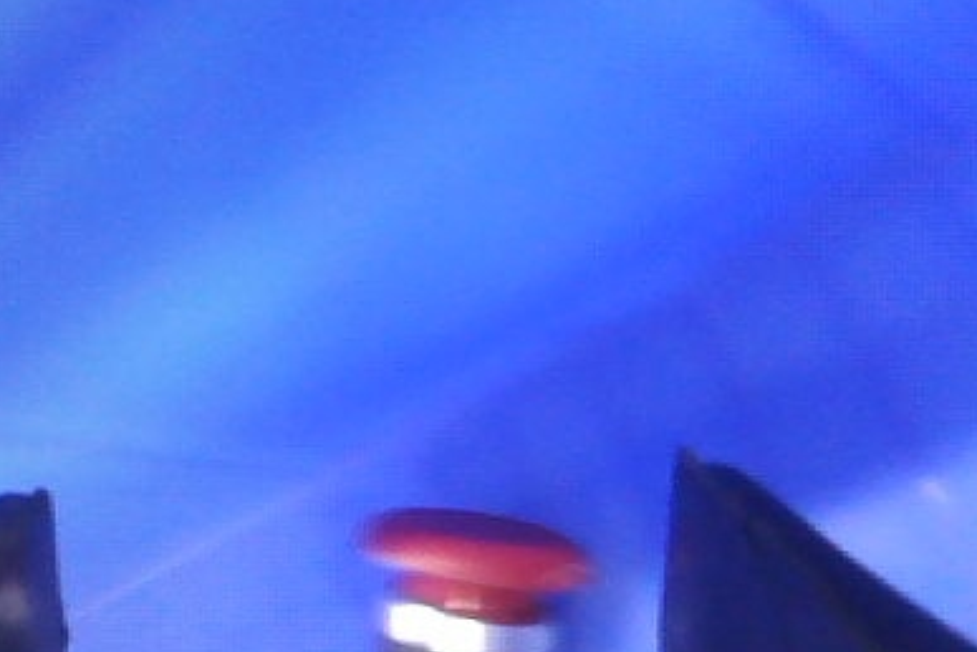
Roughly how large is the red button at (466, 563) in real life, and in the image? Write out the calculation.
Real span ≈ 3.7 cm
Edge pixels: (364, 543), (576, 585)
Apparent span = √((576 − 364)² + (585 − 543)²) = 216 px
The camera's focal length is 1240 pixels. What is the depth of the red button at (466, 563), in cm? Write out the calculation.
Distance from the camera = focal length × real span ÷ apparent span = 1240 × 3.7 ÷ 216 = 21.2 cm
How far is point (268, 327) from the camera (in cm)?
19.8
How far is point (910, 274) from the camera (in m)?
0.202
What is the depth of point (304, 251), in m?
0.178
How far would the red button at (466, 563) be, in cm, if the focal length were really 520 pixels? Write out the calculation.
Distance from the camera = focal length × real span ÷ apparent span = 520 × 3.7 ÷ 216 = 8.9 cm
